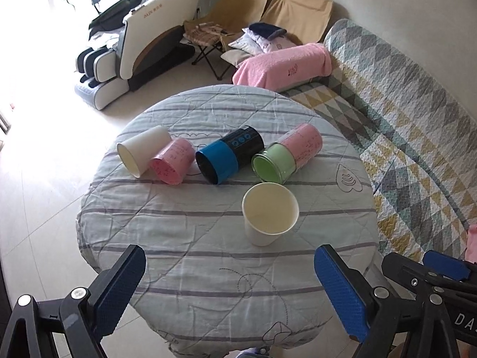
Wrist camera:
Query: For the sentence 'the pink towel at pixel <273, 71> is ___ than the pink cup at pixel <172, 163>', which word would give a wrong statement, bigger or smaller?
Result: Smaller
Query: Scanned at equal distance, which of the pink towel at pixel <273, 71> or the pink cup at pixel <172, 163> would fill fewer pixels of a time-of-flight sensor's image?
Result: The pink cup
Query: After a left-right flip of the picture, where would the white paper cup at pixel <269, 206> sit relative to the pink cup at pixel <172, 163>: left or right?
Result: Left
